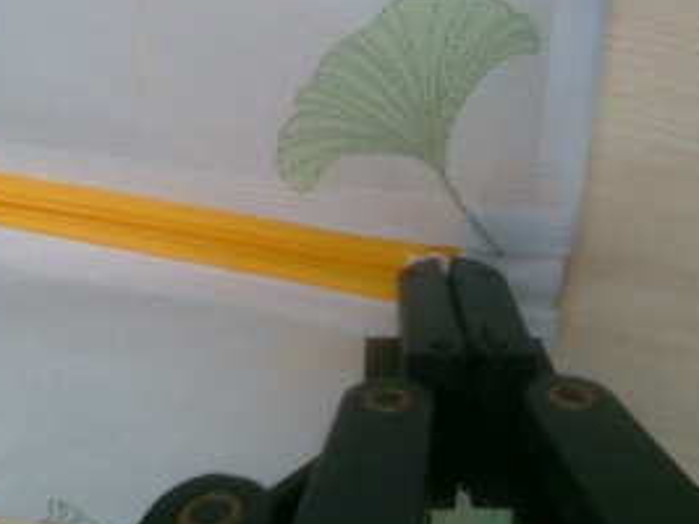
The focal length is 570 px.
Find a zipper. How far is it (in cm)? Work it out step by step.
Location: (126, 221)
Opposite edges: (139, 253), (147, 201)
Size in the image = √((147 − 139)² + (253 − 201)²) = 53 px
True size ≈ 1.4 cm
Distance = focal length × true size / size in the image = 570 × 1.4 / 53 = 15.1 cm
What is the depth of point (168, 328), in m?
0.15
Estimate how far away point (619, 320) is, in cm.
12.1
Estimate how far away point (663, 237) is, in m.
0.11
